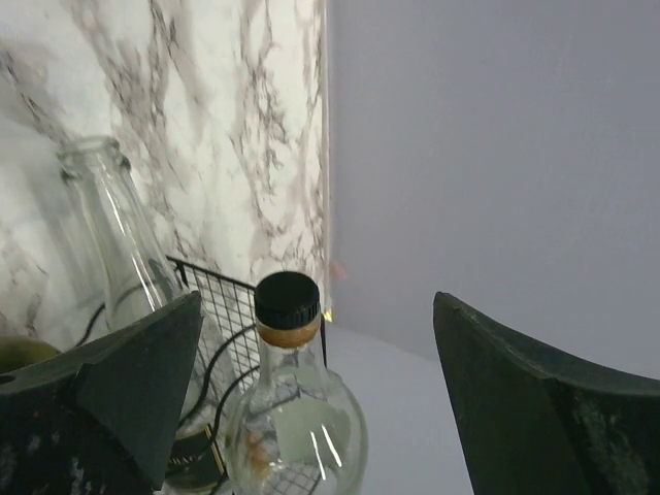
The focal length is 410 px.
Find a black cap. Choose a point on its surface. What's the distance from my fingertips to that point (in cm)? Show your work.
Where the fingertips would meet: pixel (317, 303), depth ≈ 14.9 cm
Black cap: pixel (287, 298), depth ≈ 17.3 cm
Forward = object depth − fingertip depth = 17.3 − 14.9 = 2.4 cm
Right of the fingertips ≈ -1.4 cm
Down from the fingertips ≈ 0.1 cm
Straight-line distance = √(forward² + right² + down²) = √(2.4² + (-1.4)² + 0.1²) = 2.8 cm
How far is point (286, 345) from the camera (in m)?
0.18
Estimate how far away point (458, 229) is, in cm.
49.2
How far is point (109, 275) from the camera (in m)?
0.28
